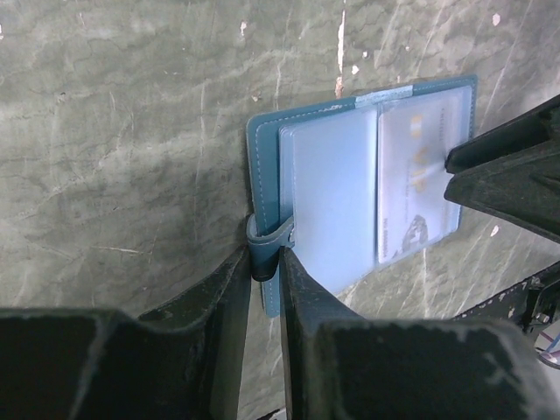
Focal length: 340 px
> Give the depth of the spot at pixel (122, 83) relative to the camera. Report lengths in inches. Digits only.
4.6
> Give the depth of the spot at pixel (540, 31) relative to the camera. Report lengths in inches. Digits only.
8.9
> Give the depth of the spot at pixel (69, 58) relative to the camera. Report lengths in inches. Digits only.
4.2
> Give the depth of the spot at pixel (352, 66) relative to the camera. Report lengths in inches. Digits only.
6.3
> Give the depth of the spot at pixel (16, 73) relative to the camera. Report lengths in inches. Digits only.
4.0
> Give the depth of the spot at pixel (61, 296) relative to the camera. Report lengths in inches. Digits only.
5.0
